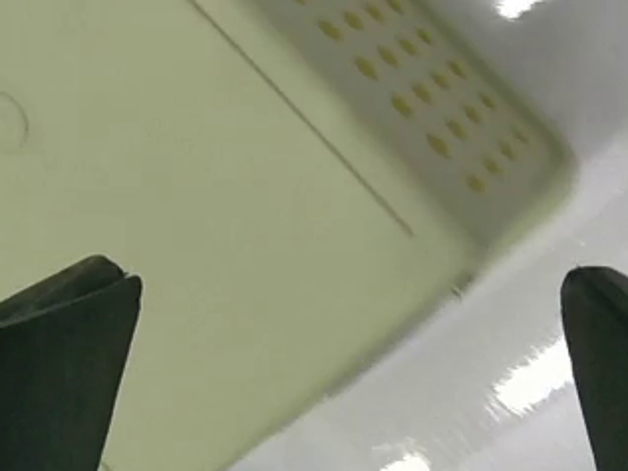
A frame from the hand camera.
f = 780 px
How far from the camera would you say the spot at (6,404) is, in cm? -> Looks like 10.1 centimeters.
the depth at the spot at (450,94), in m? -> Looks like 0.236 meters.
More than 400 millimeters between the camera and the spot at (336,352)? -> No.
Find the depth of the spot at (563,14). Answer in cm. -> Estimated at 24.9 centimeters.
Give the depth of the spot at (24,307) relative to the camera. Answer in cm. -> It's 11.6 centimeters away.
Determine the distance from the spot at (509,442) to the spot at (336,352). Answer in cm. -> I get 12.6 centimeters.
